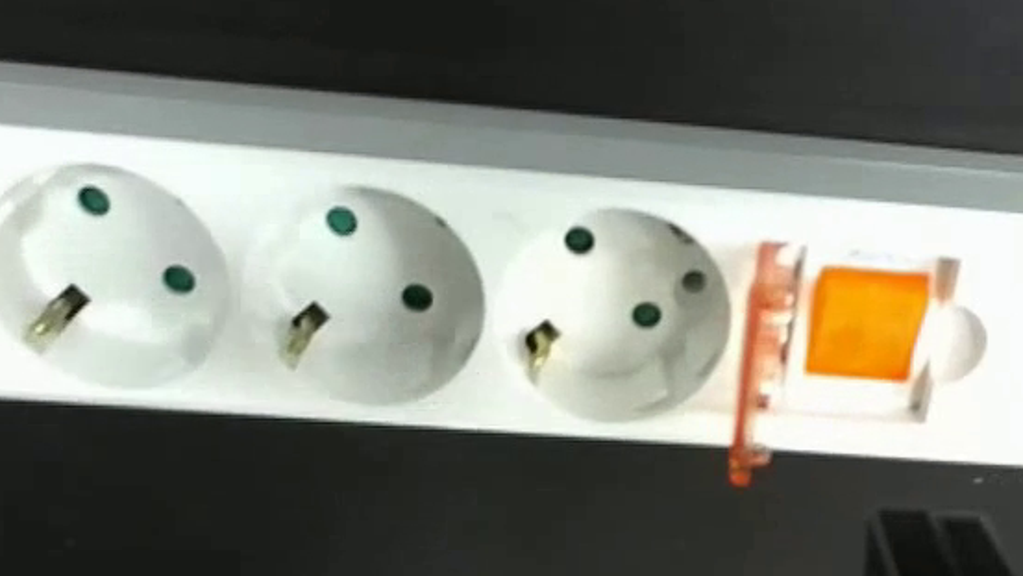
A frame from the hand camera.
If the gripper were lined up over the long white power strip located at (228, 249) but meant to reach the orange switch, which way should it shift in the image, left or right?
right

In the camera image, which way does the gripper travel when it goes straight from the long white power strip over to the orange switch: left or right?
right

